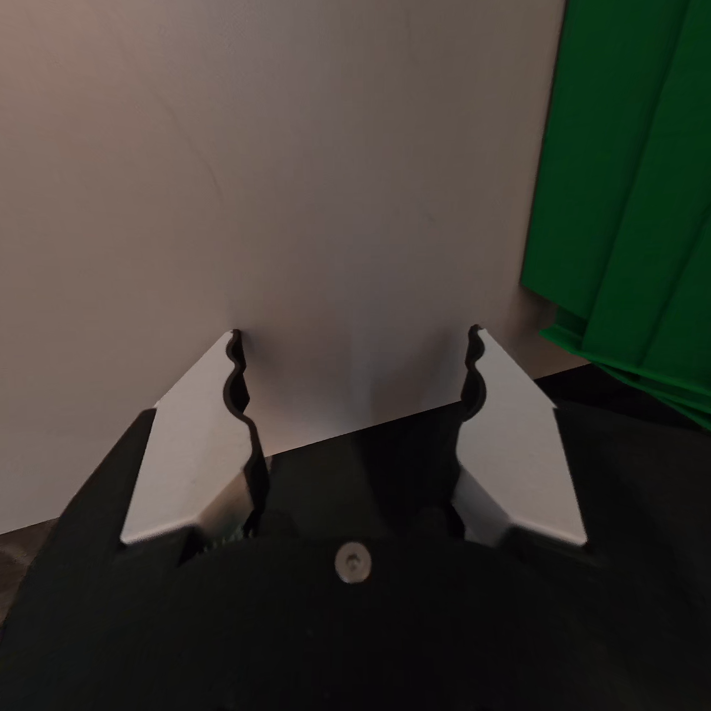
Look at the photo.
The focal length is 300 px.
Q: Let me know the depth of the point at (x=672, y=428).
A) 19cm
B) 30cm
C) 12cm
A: A)
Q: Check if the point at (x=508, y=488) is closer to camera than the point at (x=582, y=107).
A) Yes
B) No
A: A)
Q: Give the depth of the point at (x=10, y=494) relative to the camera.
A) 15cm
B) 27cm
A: A)
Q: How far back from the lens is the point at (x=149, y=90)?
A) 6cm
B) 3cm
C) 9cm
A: C)
